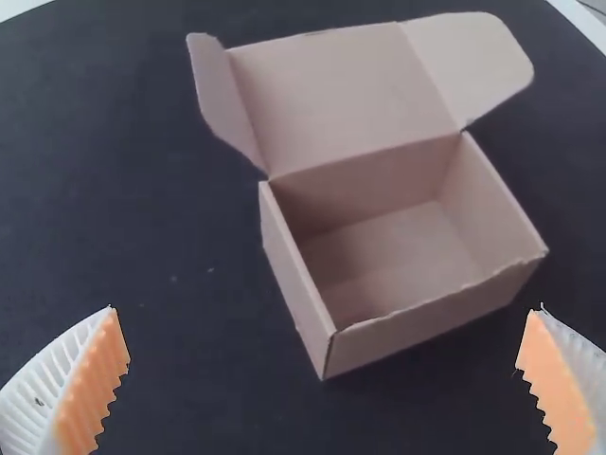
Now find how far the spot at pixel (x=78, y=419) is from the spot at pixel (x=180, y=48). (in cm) 58.4
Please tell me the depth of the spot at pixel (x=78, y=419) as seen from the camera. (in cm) 9.3
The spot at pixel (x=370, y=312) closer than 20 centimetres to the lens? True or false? False.
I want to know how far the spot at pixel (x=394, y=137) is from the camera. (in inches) 15.5
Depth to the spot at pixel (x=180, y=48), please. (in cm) 59.2
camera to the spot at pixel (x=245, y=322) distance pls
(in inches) 15.7
